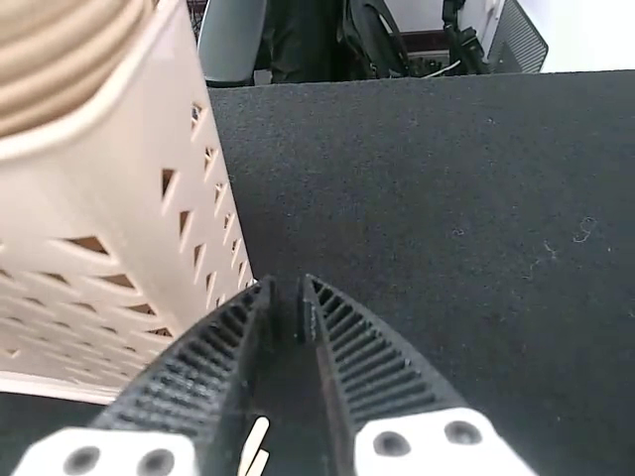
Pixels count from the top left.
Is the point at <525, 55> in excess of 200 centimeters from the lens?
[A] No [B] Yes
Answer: A
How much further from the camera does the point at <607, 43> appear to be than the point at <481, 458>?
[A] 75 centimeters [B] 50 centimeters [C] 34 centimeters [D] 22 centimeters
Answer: A
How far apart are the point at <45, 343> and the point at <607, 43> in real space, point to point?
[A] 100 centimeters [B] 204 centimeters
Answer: A
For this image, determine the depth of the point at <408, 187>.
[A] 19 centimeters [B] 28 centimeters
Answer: B
